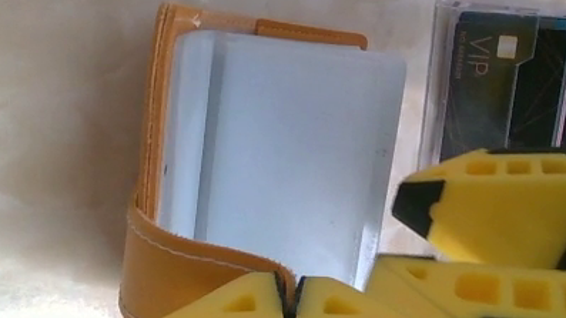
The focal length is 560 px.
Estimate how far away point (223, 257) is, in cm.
10.0
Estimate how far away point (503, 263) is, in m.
0.186
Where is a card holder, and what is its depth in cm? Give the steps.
Position in the image: (271, 116)
Edge pixels: (139, 166), (382, 203)
Apparent size = √((382 - 139)² + (203 - 166)²) = 246 px
Actual size ≈ 7.4 cm
Depth = focal length · actual size / apparent size = 560 · 7.4 / 246 = 16.8 cm
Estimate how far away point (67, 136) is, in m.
0.160
